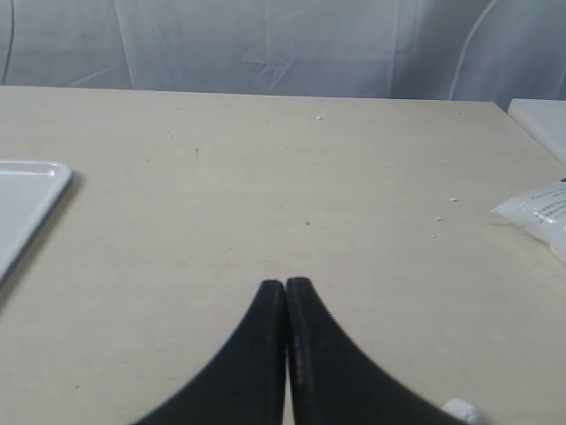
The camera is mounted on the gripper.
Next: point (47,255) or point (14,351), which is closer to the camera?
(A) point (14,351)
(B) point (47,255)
A
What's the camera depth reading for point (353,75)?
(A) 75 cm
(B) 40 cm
A
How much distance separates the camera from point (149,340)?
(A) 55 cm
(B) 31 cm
B
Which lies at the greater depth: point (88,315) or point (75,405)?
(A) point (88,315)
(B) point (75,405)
A
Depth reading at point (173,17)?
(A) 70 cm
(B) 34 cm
A
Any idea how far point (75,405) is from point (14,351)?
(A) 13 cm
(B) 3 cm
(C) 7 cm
C
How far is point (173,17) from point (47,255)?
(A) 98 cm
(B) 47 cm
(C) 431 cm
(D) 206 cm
B
